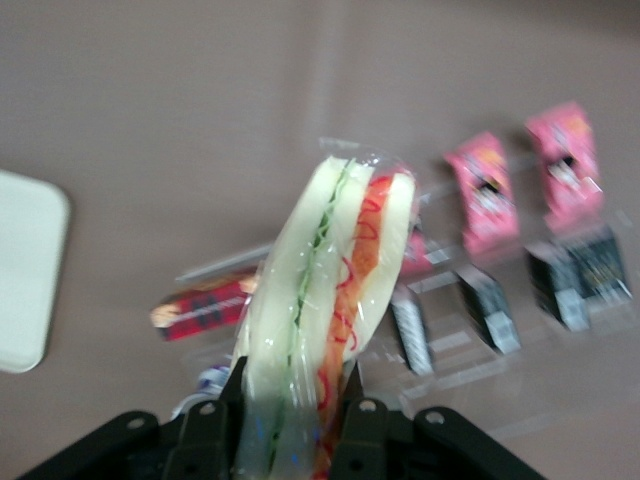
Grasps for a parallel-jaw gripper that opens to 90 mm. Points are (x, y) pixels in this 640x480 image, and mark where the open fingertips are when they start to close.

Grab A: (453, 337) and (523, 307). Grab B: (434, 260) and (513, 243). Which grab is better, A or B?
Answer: A

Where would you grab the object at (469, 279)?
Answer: [[458, 316], [507, 297]]

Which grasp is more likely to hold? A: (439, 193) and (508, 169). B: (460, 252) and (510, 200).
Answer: A

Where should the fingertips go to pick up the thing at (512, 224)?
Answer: [[441, 207], [511, 180]]

